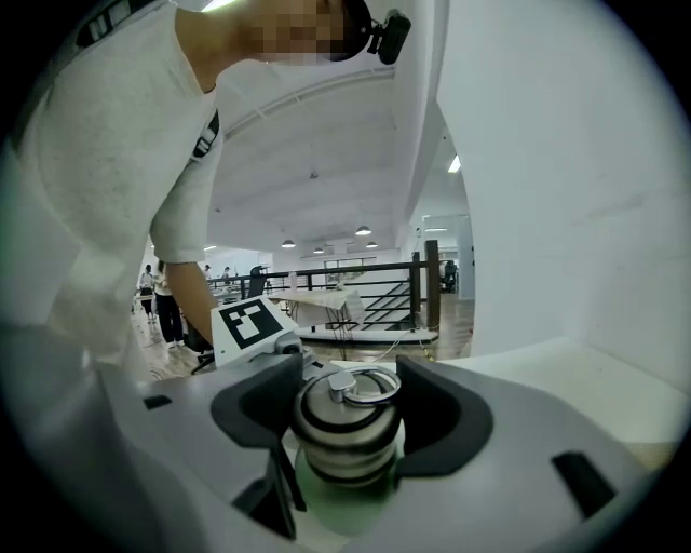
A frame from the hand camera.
Estimate the distance from the camera to the steel lid @ (348, 415).
A: 7 cm B: 14 cm
Answer: A
the spot at pixel (403, 347) vs the spot at pixel (485, 245), which is further away
A: the spot at pixel (485, 245) B: the spot at pixel (403, 347)
Answer: B
Can you tell me which is farther away, the spot at pixel (333, 306) or the spot at pixel (496, 321)?
A: the spot at pixel (333, 306) B: the spot at pixel (496, 321)
Answer: A
What's the depth of the spot at pixel (491, 320) in this frame?
A: 37 cm B: 61 cm
Answer: B
Which is closer: the spot at pixel (468, 190), the spot at pixel (219, 363)?
A: the spot at pixel (219, 363) B: the spot at pixel (468, 190)
Answer: A
